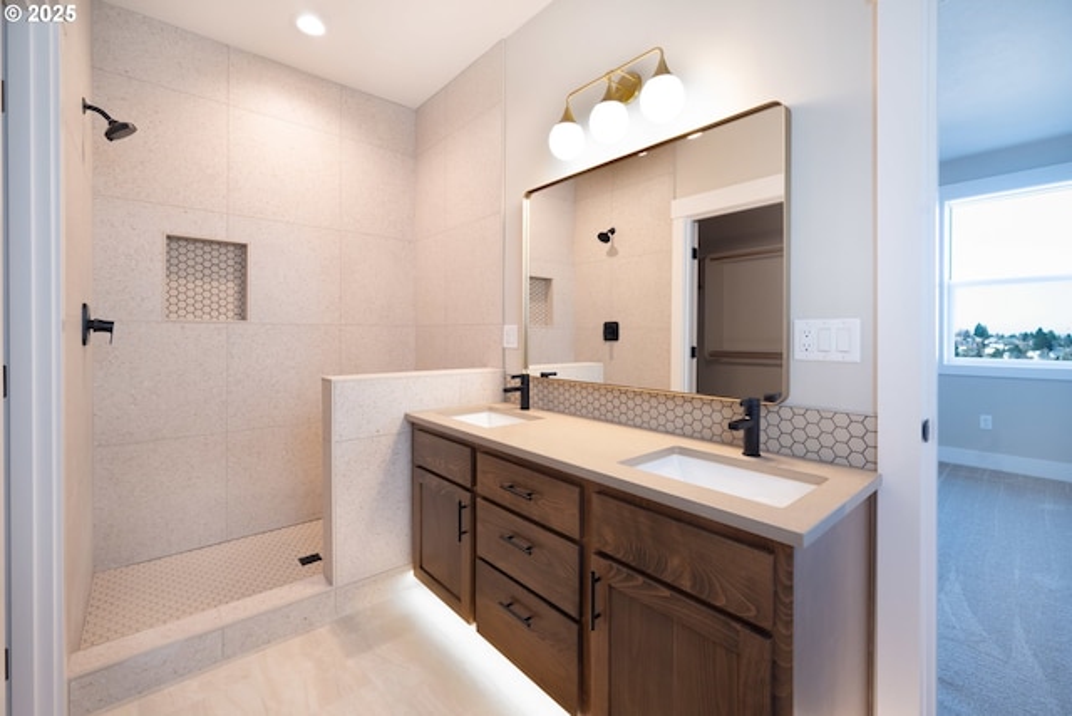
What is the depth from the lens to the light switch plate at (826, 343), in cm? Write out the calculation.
Edge pixels: (792, 340), (860, 340)
Real span across the line of sight ≈ 18.6 cm
Apparent span = 860 − 792 = 68 px
Focal length ≈ 470 px
Distance = focal length × real span / apparent span = 470 × 18.6 / 68 = 128.6 cm
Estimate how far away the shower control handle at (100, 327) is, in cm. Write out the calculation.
Edge pixels: (86, 303), (86, 346)
Real span across the line of sight ≈ 16.1 cm
Apparent span = 346 − 303 = 43 px
Distance = focal length × real span / apparent span = 470 × 16.1 / 43 = 176.0 cm
